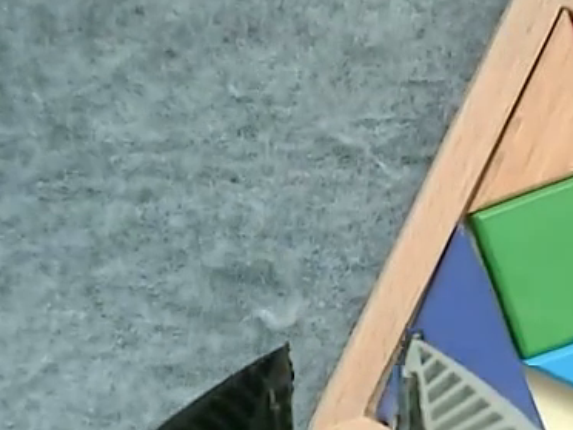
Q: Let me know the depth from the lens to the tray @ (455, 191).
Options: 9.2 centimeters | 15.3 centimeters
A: 15.3 centimeters
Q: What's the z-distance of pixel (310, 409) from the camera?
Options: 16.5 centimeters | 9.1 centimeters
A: 16.5 centimeters
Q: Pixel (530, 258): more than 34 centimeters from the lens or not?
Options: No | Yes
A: No
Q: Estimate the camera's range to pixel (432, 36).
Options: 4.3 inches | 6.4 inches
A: 6.4 inches
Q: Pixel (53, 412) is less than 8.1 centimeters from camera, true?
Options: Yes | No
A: No
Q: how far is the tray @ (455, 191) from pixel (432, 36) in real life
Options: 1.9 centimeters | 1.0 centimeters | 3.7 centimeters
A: 3.7 centimeters
